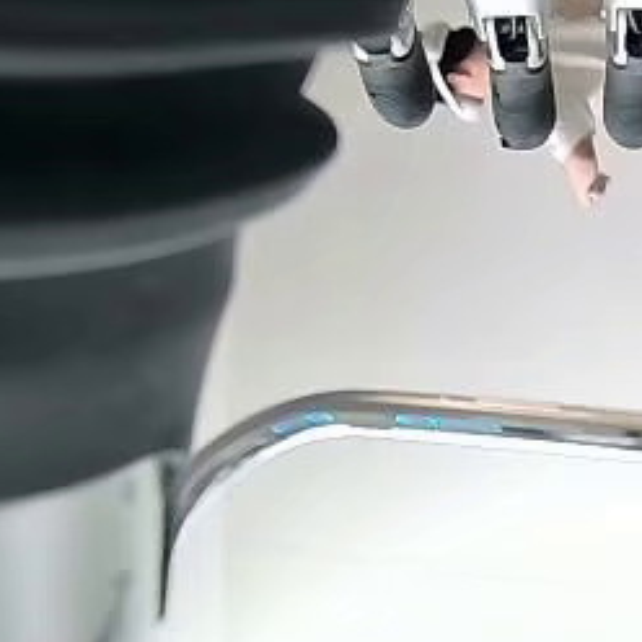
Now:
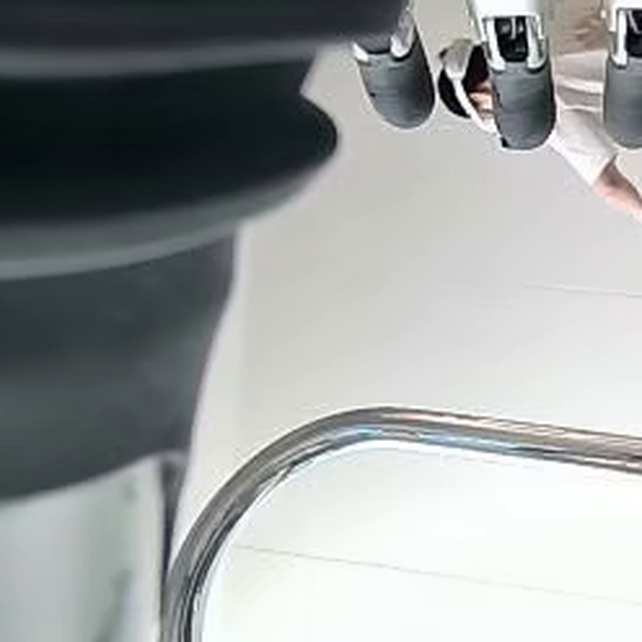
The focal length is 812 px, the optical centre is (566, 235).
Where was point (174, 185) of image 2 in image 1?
on the gripper
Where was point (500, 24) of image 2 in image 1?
on the gripper
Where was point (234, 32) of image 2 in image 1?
on the gripper
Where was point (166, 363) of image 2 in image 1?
on the gripper
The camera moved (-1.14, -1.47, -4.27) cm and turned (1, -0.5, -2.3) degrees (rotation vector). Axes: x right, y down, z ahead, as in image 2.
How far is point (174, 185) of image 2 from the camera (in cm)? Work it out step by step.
Same point in image 1: it moves with the camera, so can't triangulate
Depth ≈ 5.8 cm
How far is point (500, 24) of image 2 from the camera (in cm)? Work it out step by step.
Same point in image 1: it moves with the camera, so can't triangulate
Depth ≈ 14.9 cm
